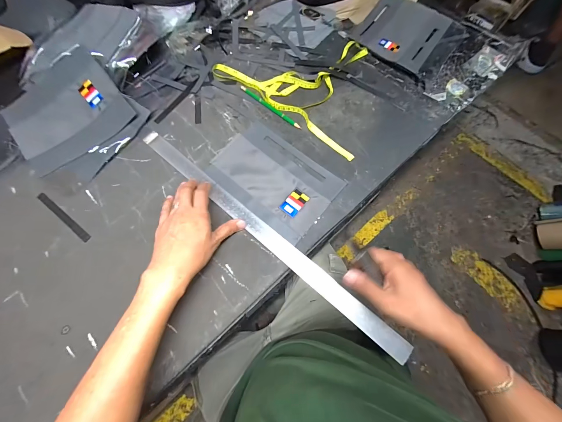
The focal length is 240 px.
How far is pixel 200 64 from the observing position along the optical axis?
1.804 feet

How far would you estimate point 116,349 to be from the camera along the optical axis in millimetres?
263

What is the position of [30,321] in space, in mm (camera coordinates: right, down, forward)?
(-381, 168, 365)

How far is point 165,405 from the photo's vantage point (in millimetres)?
981

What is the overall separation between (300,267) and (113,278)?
0.300 metres

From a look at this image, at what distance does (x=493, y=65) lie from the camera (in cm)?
57.4

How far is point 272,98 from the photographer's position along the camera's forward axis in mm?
507

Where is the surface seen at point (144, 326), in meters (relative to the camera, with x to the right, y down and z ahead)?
(-0.156, 0.132, 0.274)

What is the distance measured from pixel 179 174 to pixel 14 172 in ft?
1.034

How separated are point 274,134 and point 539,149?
1.797 metres

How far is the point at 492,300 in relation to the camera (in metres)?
1.198

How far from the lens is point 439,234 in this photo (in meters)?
1.341

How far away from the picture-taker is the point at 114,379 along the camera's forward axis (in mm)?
250

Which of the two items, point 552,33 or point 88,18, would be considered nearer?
point 88,18

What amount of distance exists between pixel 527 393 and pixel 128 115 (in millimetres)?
724

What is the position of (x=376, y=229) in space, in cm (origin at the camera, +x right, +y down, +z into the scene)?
(53.2, 10.1, 133.5)

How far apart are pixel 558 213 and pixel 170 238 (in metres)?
1.961

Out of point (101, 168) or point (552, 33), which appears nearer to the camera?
point (101, 168)

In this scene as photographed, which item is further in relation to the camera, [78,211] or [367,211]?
[367,211]

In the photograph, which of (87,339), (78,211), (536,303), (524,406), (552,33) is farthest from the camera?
(552,33)

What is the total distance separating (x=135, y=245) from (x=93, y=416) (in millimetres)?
229

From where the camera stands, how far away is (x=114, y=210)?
42.8 centimetres

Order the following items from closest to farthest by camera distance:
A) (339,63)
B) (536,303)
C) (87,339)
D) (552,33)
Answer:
(87,339), (339,63), (536,303), (552,33)
